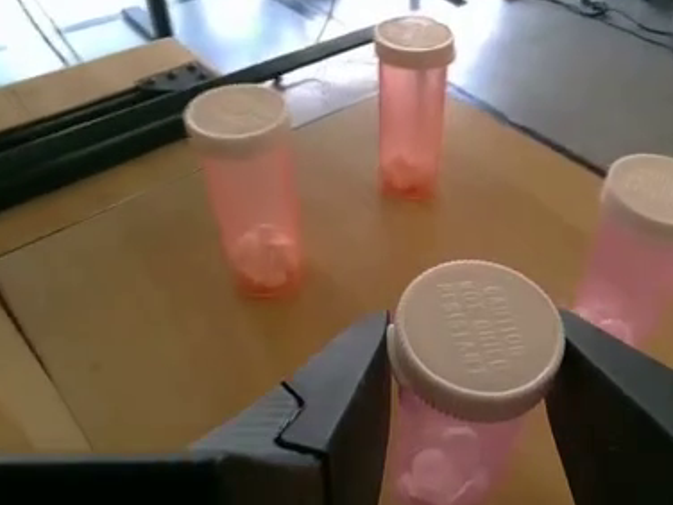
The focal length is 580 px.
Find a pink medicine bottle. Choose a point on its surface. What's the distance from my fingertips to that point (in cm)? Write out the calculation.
Where the fingertips would meet: pixel (476, 330), depth ~ 10.9 cm
Pink medicine bottle: pixel (414, 40), depth ~ 18.6 cm
Forward = object depth - fingertip depth = 18.6 - 10.9 = 7.7 cm
Right of the fingertips ~ -1.2 cm
Down from the fingertips ~ -8.0 cm
Straight-line distance = sqrt(forward**2 + right**2 + down**2) = sqrt(7.7**2 + (-1.2)**2 + (-8.0)**2) = 11.2 cm
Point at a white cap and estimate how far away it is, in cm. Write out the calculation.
Position in the image: (477, 323)
Edge pixels: (400, 302), (552, 378)
Apparent size = sqrt((552 - 400)**2 + (378 - 302)**2) = 170 px
Actual size ~ 2.5 cm
Depth = focal length * actual size / apparent size = 580 * 2.5 / 170 = 8.5 cm
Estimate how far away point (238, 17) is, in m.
2.655
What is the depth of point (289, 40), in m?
2.514
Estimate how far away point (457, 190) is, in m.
0.225
